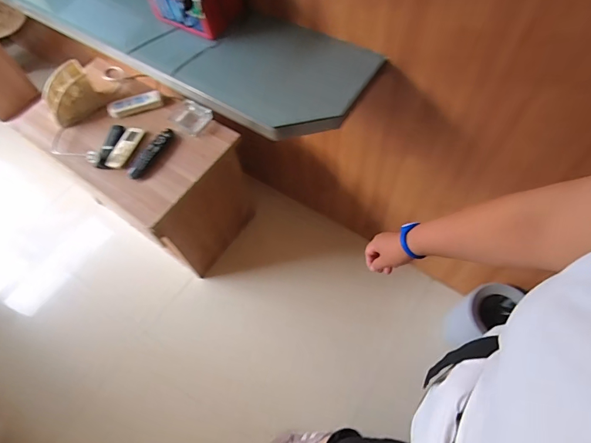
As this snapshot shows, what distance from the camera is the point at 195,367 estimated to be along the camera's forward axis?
136.2 cm

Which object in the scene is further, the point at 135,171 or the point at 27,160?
the point at 27,160

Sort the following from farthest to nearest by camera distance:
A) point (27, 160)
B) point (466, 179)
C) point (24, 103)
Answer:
point (27, 160)
point (24, 103)
point (466, 179)

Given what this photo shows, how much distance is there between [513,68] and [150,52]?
2.485 feet

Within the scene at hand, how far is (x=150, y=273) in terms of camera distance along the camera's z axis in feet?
4.705

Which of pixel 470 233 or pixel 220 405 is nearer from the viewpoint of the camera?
pixel 470 233

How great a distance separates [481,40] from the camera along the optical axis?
0.649m

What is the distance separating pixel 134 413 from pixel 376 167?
1127 millimetres

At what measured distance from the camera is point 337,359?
1.434m

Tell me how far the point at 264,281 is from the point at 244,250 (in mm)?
149

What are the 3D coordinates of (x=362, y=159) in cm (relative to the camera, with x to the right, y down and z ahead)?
(19.6, -18.1, 111.0)

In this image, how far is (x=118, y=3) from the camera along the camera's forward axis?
3.583 ft

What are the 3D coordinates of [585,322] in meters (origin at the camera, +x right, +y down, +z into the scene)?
(0.182, 0.063, 0.238)

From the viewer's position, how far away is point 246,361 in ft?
4.619

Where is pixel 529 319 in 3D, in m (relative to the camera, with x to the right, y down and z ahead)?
(0.175, 0.074, 0.284)

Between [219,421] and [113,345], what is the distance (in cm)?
45.0

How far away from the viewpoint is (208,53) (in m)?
0.885

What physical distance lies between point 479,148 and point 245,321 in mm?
1011

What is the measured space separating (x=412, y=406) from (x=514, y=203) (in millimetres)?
1182

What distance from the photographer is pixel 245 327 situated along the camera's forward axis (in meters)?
1.438

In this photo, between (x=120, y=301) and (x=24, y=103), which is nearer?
(x=120, y=301)

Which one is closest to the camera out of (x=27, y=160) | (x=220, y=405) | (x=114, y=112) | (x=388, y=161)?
(x=388, y=161)

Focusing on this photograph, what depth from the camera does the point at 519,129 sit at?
754 millimetres
